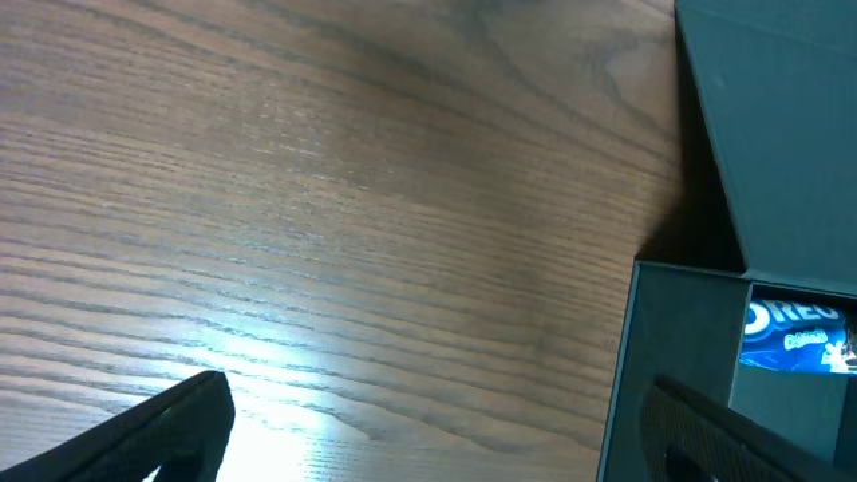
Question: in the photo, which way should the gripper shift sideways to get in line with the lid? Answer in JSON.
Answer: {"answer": "right"}

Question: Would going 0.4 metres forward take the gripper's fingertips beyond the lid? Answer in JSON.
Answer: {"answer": true}

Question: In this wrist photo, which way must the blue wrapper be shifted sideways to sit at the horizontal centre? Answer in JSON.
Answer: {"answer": "left"}

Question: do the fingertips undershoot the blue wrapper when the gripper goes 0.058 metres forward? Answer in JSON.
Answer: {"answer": true}

